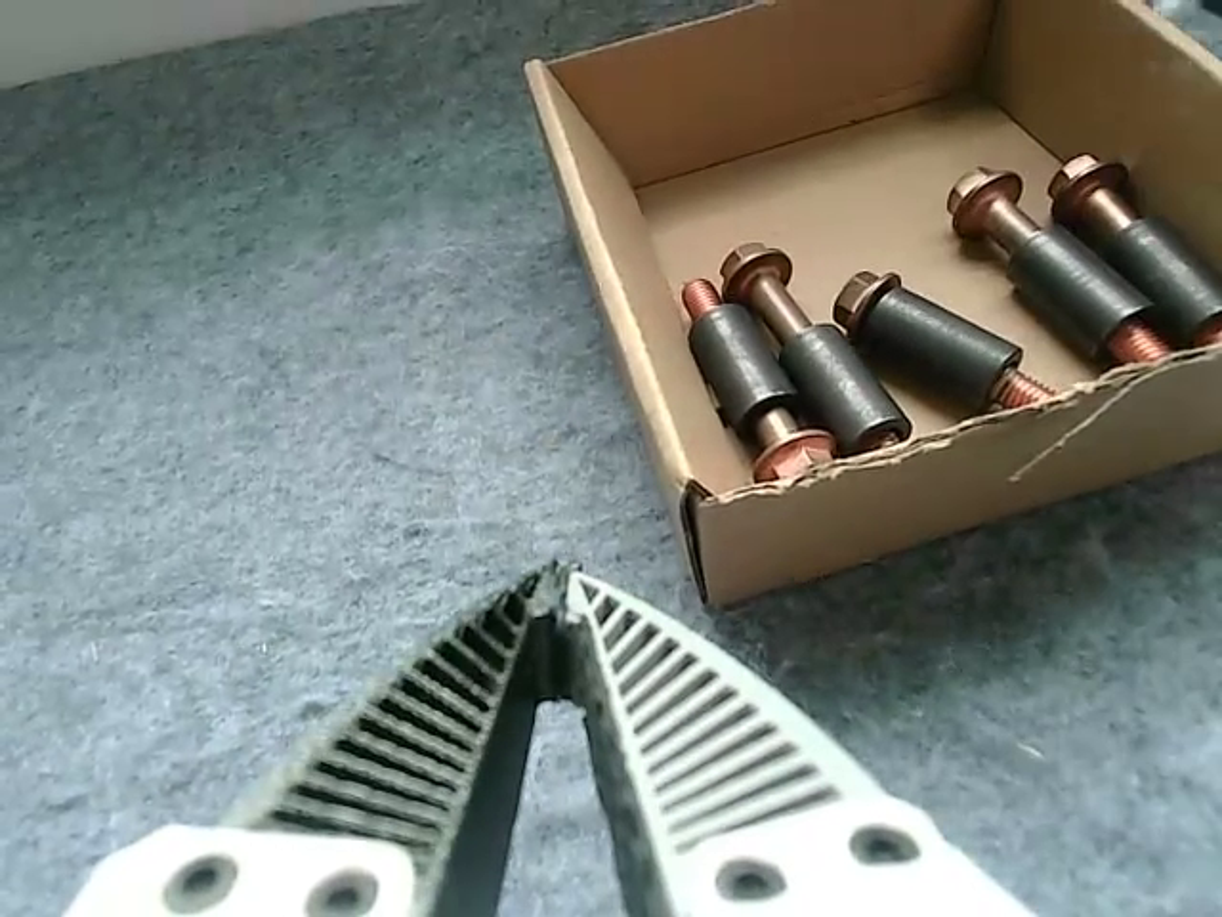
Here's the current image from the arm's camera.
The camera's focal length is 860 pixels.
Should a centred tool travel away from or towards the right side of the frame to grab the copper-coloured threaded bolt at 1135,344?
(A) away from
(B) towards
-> (B)
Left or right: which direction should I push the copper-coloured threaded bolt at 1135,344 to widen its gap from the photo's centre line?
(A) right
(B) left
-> (A)
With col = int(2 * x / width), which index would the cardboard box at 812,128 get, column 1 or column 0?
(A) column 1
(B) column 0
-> (A)
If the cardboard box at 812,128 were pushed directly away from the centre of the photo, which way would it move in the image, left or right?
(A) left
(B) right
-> (B)
